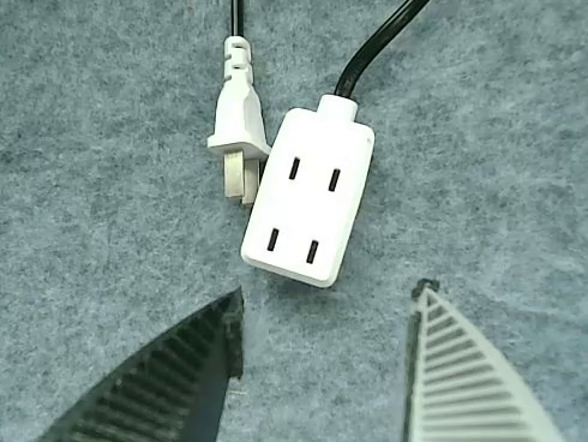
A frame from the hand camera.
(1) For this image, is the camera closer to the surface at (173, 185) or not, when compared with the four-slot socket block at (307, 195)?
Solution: nope
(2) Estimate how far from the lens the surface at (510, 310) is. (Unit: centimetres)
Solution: Close to 16.9 centimetres.
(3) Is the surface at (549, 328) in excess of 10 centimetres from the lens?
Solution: yep
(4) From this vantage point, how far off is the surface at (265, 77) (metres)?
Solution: Somewhere near 0.179 metres.
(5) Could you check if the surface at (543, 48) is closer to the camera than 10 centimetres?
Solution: nope
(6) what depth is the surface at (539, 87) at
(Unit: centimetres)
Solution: It's roughly 16.7 centimetres from the lens.
